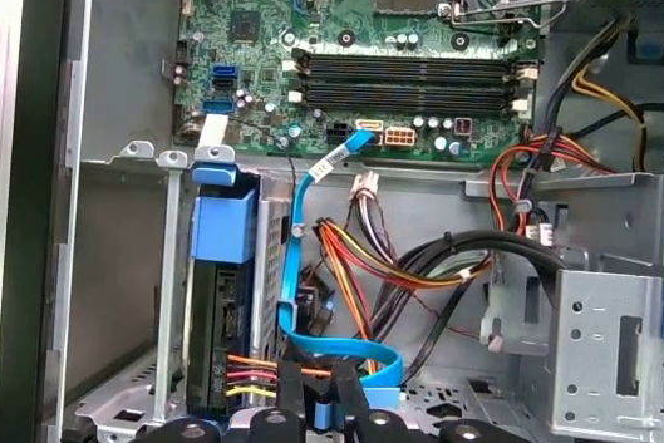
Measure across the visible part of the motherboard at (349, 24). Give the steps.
Real size ≈ 24.4 cm
Edges: (181, 24), (545, 24)
Size in pixels = 545 - 181 = 364 px
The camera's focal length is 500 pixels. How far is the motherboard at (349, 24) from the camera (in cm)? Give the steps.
Distance from the camera = focal length * real size / size in pixels = 500 * 24.4 / 364 = 33.5 cm
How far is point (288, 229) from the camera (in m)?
0.279
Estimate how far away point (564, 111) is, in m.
0.326
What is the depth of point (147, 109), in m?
0.324
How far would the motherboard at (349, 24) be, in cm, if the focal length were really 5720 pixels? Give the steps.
Distance from the camera = focal length * real size / size in pixels = 5720 * 24.4 / 364 = 383.4 cm
